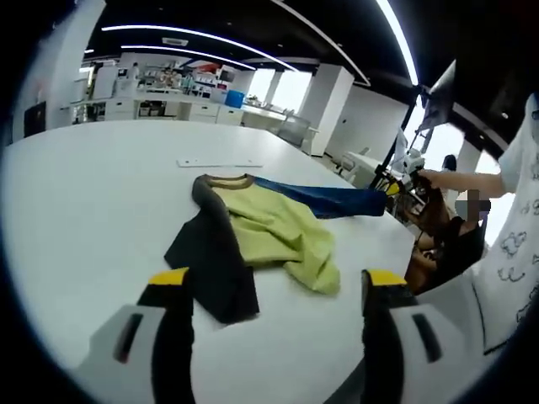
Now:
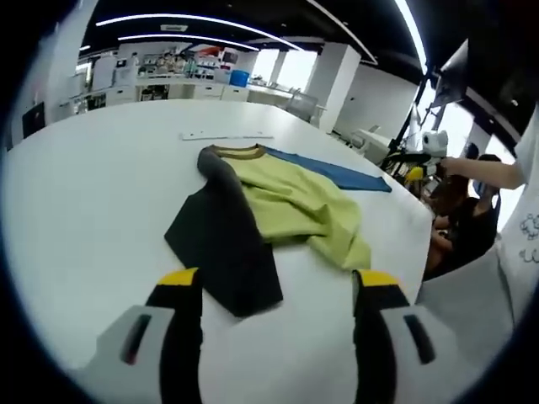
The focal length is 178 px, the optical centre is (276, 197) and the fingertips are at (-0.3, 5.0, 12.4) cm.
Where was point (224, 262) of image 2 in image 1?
[212, 279]
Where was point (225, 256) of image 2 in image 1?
[213, 274]
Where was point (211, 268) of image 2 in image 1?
[202, 283]
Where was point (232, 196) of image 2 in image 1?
[221, 225]
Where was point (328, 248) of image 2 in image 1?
[300, 273]
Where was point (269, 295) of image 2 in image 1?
[248, 307]
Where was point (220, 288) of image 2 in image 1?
[209, 298]
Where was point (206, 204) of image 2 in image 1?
[199, 231]
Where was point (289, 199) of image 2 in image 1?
[269, 229]
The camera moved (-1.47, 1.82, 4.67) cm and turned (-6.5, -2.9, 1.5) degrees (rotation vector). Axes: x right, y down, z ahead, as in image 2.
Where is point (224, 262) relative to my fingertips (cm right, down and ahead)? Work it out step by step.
Same point in image 1: (212, 279)
Lens distortion: too large to triangulate
Depth by eye ≈ 17.6 cm
Right of the camera ≈ -5.5 cm
Down from the camera ≈ 6.9 cm
From the fingertips = (right, down, depth) - fingertips = (-5.5, 6.9, 17.6) - (-0.3, 5.0, 12.4) = (-5.2, 1.9, 5.2) cm
Is that point where the fingertips would close? no
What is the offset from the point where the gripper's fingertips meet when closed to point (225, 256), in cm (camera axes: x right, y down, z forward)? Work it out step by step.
Same point in image 1: (213, 274)
Lens distortion: too large to triangulate
Depth by eye ≈ 18.0 cm
Right of the camera ≈ -5.5 cm
Down from the camera ≈ 6.4 cm
From the fingertips = (right, down, depth) - fingertips = (-5.5, 6.4, 18.0) - (-0.3, 5.0, 12.4) = (-5.2, 1.4, 5.6) cm
Is that point where the fingertips would close? no
